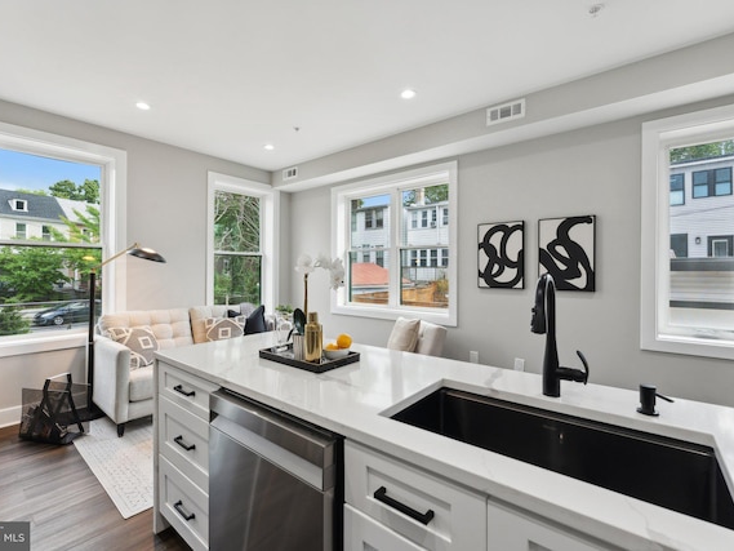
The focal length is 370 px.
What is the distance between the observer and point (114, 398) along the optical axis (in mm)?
2847

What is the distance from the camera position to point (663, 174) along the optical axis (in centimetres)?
285

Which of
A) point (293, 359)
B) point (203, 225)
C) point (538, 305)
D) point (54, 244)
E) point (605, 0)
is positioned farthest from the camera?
point (203, 225)

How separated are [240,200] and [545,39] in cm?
389

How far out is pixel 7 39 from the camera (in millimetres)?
2210

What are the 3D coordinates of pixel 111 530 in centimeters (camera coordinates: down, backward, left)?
(133, -188, 133)

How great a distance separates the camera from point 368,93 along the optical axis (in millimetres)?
2961

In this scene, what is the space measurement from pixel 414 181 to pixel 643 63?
6.98 feet

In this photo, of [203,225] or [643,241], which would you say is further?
[203,225]

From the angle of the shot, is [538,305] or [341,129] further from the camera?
[341,129]

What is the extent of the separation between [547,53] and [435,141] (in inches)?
47.3

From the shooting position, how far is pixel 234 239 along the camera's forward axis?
4899 mm

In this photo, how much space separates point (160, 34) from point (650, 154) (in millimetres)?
3392

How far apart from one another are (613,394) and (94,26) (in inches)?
124

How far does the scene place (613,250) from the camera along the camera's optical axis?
2.92 meters

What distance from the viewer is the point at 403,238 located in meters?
4.39

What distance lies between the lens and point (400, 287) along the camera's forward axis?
4.42 metres

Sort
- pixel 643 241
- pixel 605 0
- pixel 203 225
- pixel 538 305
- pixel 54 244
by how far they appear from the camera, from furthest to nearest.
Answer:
pixel 203 225 > pixel 54 244 > pixel 643 241 > pixel 605 0 > pixel 538 305

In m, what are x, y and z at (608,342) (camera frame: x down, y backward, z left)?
(0.52, -2.96, -1.87)

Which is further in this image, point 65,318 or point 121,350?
point 65,318

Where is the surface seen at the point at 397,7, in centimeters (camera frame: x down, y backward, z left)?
(-146, -202, -16)

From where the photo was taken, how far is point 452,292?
3.77 m

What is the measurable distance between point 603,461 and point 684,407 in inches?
12.4
